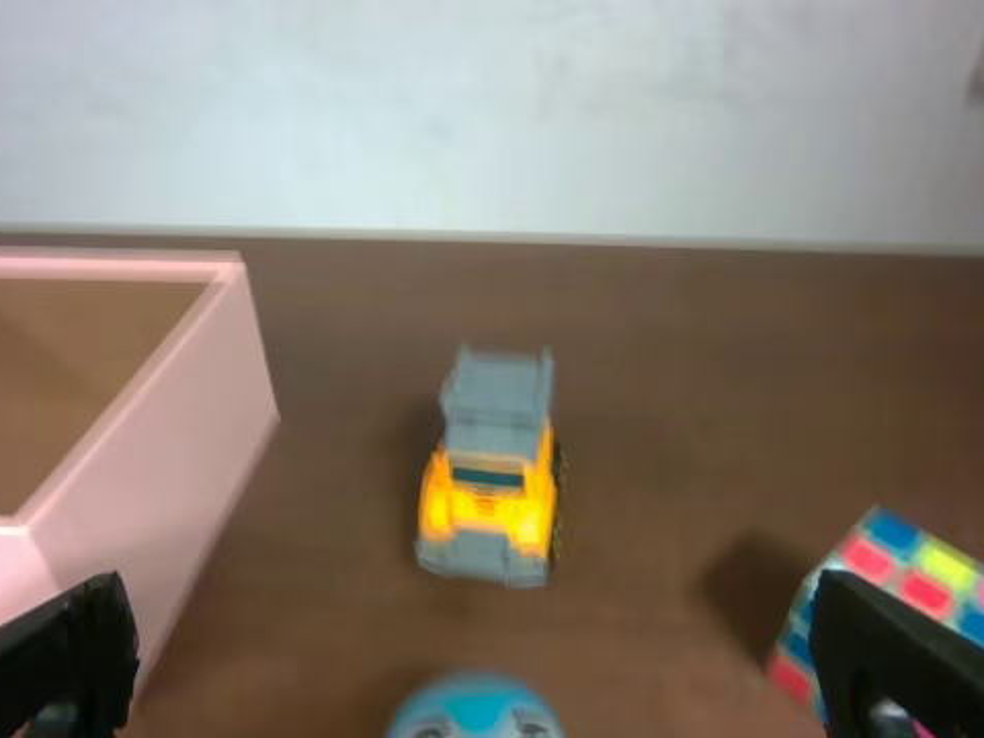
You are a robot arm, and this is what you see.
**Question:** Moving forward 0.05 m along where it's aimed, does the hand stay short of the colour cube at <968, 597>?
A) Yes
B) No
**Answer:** A

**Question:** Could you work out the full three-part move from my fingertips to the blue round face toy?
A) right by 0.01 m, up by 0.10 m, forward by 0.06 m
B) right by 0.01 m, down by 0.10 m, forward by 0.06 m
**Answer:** B

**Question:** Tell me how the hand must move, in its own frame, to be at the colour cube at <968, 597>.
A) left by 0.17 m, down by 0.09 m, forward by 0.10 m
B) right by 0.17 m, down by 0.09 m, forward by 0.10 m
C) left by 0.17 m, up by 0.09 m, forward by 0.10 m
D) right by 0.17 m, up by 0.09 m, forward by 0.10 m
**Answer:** B

